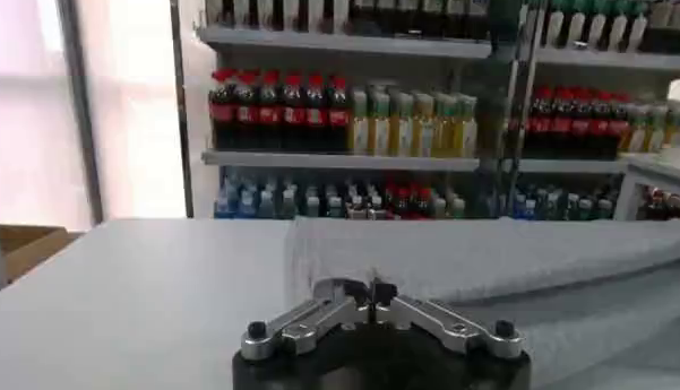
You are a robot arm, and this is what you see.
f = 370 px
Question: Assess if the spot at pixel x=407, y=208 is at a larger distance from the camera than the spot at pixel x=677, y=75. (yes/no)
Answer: No.

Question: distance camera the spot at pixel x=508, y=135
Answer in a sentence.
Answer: The depth is 113 cm.

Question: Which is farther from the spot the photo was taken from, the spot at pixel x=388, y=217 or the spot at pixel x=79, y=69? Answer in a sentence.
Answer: That's the spot at pixel x=79, y=69.

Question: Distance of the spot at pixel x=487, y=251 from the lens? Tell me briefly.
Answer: Roughly 40 cm from the viewpoint.

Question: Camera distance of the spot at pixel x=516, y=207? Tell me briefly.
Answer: Looks like 133 cm.

